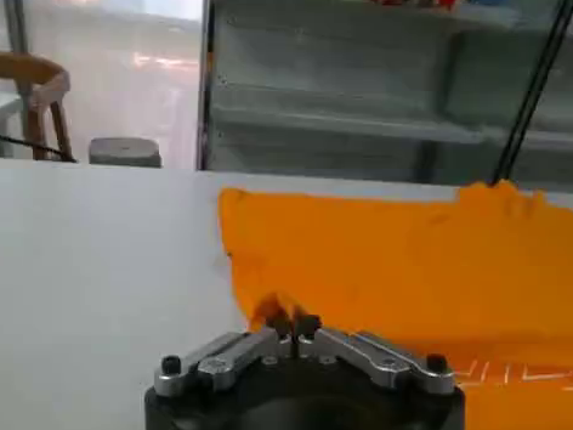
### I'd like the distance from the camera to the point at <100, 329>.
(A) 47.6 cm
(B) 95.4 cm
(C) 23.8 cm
(C) 23.8 cm

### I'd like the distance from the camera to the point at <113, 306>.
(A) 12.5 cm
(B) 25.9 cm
(B) 25.9 cm

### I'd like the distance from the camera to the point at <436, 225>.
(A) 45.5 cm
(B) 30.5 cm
(A) 45.5 cm

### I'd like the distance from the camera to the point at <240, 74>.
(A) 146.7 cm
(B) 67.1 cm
(A) 146.7 cm

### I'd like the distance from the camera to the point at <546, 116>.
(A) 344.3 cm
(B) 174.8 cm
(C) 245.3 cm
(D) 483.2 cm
(B) 174.8 cm

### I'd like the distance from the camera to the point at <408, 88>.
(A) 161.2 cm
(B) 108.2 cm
(A) 161.2 cm

